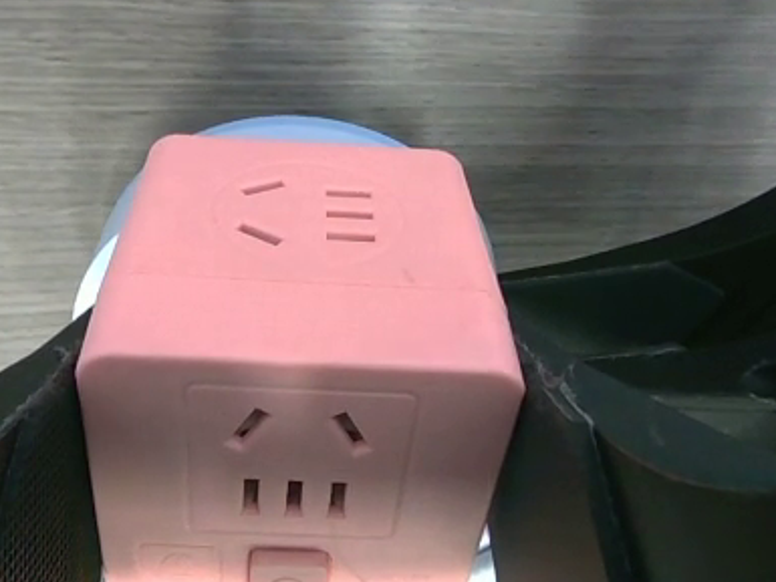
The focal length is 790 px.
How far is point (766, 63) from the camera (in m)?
0.237
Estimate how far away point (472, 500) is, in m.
0.110
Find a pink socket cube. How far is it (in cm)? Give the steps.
Position in the image: (297, 373)
Edge pixels: (77, 371), (520, 383)
Span in the image = √((520 - 77)² + (383 - 371)²) = 443 px
Physical span ≈ 5.6 cm
Depth = focal length · physical span / span in the image = 790 · 5.6 / 443 = 10.0 cm
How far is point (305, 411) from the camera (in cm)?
10.0
